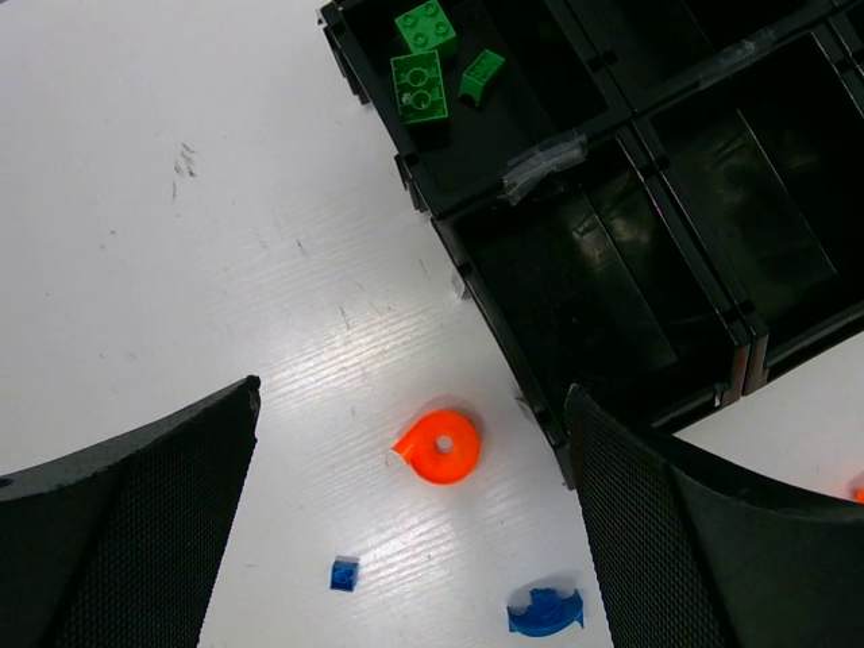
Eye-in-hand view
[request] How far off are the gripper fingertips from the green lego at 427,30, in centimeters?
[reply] My estimate: 29.7 centimeters.
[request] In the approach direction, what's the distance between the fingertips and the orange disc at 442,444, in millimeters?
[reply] Roughly 84 millimeters ahead of the tips.
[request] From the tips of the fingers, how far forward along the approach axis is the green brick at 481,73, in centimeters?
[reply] Approximately 27.4 centimeters.
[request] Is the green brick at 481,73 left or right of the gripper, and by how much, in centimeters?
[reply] 3.6 centimeters to the right.
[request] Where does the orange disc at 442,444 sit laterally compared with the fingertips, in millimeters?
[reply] Roughly 13 millimeters to the right.
